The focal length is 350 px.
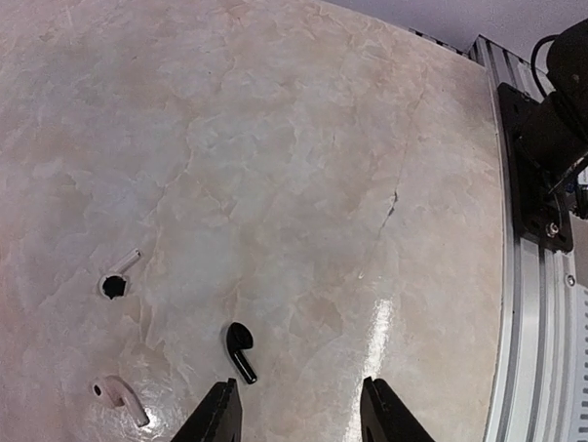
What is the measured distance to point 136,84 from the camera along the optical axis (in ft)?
0.794

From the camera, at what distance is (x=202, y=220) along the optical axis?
20.0cm

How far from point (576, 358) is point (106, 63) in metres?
0.463

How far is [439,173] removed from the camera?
9.77 inches

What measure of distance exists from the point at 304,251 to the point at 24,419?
0.196 metres

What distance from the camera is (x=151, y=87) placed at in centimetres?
24.3

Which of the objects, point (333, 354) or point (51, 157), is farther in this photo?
point (51, 157)

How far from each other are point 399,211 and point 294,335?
0.109m

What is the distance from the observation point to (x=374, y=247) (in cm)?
21.0

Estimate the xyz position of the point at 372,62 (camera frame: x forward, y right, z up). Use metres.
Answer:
(0.299, 0.075, 0.150)

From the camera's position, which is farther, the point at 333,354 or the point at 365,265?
the point at 365,265

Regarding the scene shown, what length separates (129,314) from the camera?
16.8 centimetres

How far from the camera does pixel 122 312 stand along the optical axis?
0.168m

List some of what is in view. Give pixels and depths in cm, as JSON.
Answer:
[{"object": "glossy black earbud", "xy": [238, 354], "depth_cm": 16.7}, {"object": "pale earbud", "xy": [120, 398], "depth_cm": 14.6}]

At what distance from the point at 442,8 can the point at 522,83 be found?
0.474 feet

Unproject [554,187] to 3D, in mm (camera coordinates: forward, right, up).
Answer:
(246, 233, 30)

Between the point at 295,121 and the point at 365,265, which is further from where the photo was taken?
the point at 295,121

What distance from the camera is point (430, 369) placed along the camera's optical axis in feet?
0.591
